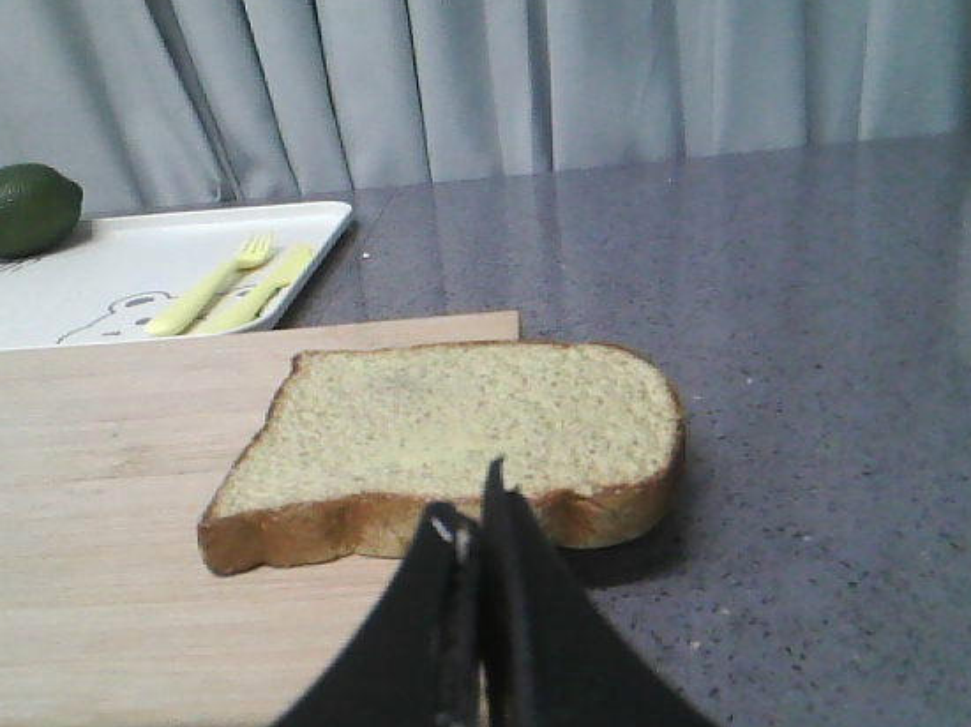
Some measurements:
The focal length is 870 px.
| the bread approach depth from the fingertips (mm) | 146 |
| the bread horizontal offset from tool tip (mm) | left: 2 |
